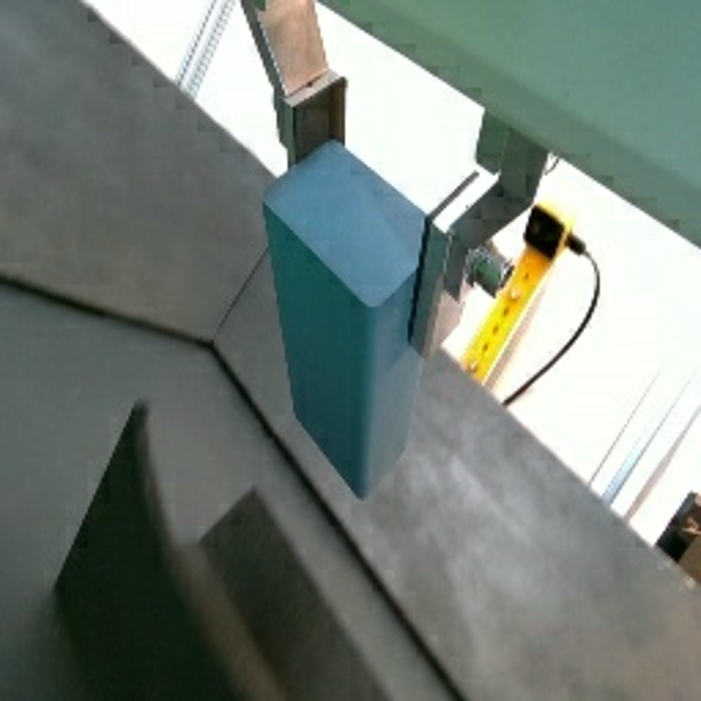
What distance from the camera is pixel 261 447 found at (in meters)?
0.40

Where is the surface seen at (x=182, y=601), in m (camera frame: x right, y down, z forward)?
(-0.055, 0.064, 0.146)

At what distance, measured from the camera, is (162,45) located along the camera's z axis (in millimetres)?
925

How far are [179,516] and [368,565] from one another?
0.16 meters

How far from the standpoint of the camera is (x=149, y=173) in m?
0.42

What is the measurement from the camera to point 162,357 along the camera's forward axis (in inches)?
15.56

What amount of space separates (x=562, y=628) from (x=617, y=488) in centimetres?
16.4

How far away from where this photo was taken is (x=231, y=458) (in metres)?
0.35

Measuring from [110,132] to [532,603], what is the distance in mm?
472

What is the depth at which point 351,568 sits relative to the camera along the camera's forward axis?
34.9cm

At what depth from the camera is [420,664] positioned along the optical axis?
1.031 feet

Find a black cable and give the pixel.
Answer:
(598, 288)

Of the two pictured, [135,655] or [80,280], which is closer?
[135,655]

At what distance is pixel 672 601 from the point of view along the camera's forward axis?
1.146ft

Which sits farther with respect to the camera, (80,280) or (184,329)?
(184,329)

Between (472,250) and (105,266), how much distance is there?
0.36 meters

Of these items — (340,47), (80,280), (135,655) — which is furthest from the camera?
(340,47)

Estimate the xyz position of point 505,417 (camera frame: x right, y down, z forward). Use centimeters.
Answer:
(16.7, 4.9, 44.0)
